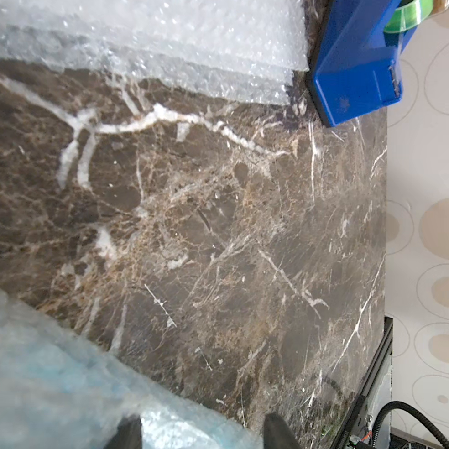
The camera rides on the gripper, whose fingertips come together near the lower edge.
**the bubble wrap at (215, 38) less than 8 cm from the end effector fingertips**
No

